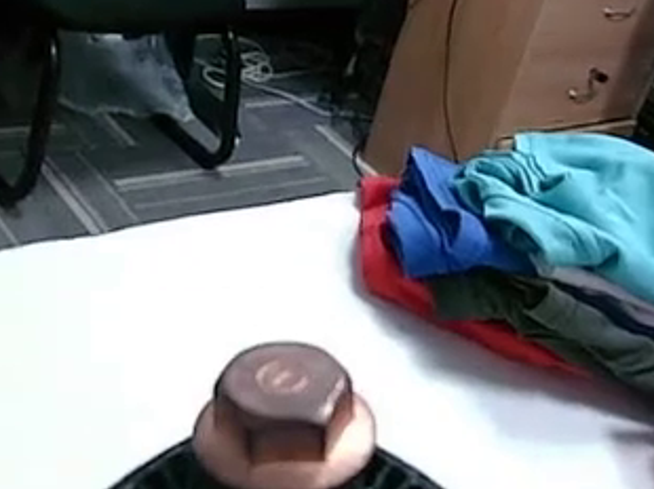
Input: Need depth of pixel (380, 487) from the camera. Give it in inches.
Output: Roughly 4.1in from the viewpoint.
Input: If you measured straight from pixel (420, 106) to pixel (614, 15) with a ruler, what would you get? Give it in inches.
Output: About 17.0in, straight-line.
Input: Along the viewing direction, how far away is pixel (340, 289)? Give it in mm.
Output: 514mm, roughly.
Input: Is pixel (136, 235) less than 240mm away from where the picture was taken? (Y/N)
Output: N.
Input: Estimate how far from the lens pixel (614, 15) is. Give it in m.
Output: It's about 1.971m away.
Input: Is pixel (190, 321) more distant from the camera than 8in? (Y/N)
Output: Y.
